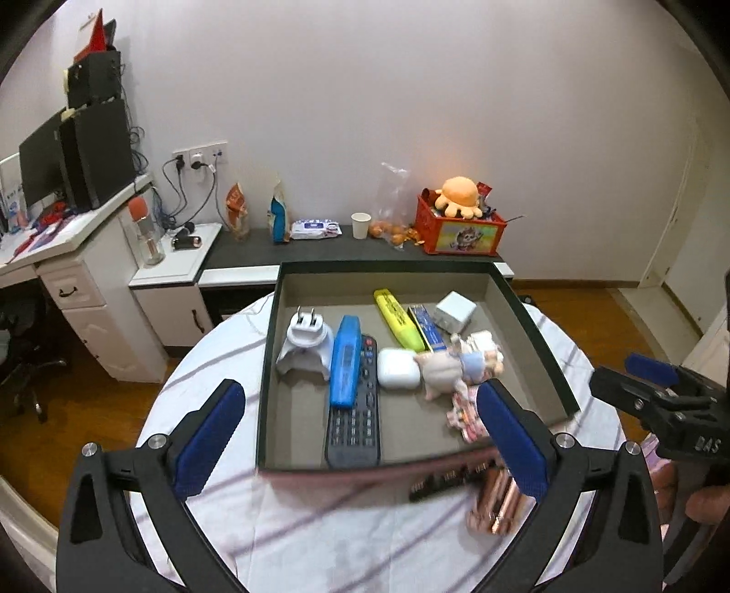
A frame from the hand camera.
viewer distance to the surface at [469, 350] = 274 mm
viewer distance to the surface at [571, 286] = 1652 mm
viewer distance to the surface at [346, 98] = 817 mm
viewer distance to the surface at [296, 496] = 185 mm
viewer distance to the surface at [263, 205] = 1057 mm
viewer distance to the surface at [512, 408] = 82 mm
